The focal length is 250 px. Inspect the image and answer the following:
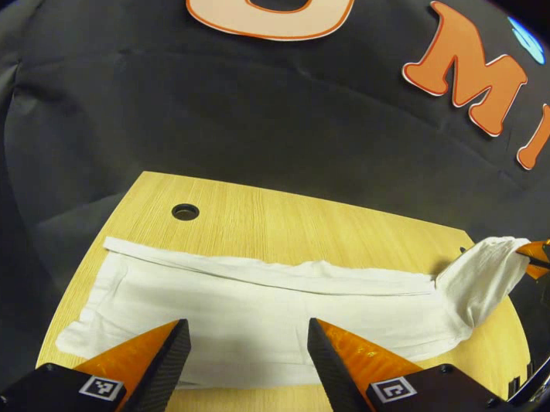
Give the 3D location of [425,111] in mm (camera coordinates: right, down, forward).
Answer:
(341, -245, 442)

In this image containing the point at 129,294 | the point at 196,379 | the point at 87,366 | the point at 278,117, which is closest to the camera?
the point at 87,366

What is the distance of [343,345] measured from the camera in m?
0.107

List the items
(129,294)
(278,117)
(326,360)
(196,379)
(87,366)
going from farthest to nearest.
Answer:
(278,117), (129,294), (196,379), (326,360), (87,366)

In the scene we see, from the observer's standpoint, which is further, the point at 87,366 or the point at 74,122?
the point at 74,122

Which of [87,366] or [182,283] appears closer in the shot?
[87,366]

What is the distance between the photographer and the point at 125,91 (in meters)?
0.384

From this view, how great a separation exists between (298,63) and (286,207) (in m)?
0.364

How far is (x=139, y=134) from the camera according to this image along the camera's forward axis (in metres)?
0.470

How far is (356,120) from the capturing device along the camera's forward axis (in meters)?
0.478

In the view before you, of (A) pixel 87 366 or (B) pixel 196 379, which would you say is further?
(B) pixel 196 379

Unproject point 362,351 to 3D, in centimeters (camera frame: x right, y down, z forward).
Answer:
(4.6, 8.0, 9.8)

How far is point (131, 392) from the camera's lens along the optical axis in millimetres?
54

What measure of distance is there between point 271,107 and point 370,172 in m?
0.299

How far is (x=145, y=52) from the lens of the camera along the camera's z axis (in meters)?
0.335

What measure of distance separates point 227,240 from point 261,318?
18.4 centimetres

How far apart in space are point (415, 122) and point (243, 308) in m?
0.548

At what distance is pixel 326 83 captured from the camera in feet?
1.372

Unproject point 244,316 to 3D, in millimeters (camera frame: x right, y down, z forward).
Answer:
(-40, 180, 320)

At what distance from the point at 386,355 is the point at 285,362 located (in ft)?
0.773

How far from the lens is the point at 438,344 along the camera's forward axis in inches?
13.02

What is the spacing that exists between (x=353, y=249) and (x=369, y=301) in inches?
5.84

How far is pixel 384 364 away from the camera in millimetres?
83
